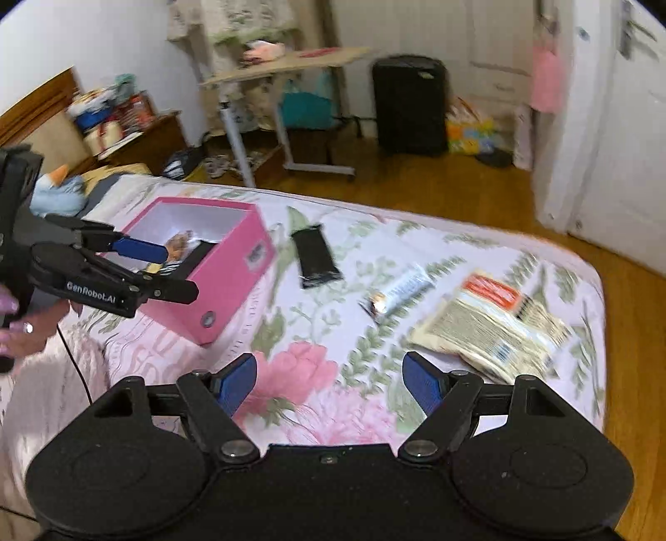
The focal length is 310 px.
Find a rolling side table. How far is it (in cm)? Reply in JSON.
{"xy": [286, 61], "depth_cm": 88.7}
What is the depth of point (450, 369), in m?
0.345
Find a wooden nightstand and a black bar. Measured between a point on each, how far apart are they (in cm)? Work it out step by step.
Wooden nightstand: pixel (140, 137), depth ≈ 115.5 cm
Black bar: pixel (316, 254), depth ≈ 49.9 cm
Difference across the image ≈ 110.3 cm
Depth difference = 115.5 − 49.9 = 65.6 cm
Straight-line distance = √(difference across the image² + depth difference²) = √(110.3² + 65.6²) = 128.3 cm
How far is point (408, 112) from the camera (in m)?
1.329
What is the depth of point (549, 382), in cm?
30.0
